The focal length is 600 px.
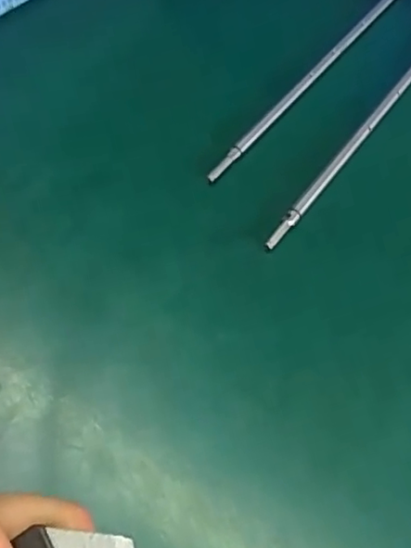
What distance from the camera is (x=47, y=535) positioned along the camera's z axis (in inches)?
7.49

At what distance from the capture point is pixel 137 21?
450 mm

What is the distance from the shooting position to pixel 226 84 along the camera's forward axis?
0.48 metres

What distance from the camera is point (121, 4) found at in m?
0.45
